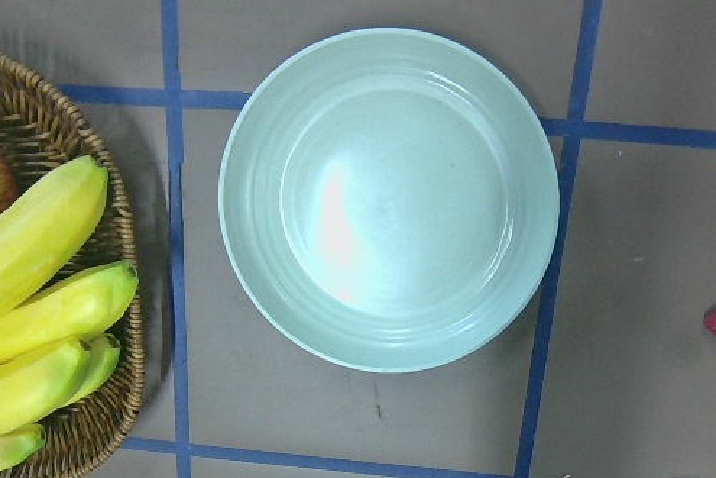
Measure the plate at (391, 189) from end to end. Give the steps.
Actual size ≈ 19.7 cm
Opposite edges: (388, 28), (388, 371)
Size in the image = 371 - 28 = 343 px
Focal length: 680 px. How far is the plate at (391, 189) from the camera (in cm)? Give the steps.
Depth = focal length · actual size / size in the image = 680 · 19.7 / 343 = 39.1 cm
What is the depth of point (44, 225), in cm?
36.3
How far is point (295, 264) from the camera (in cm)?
42.3
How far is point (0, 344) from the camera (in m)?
0.389
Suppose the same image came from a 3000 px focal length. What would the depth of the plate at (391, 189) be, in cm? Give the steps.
Depth = focal length · actual size / size in the image = 3000 · 19.7 / 343 = 172.3 cm
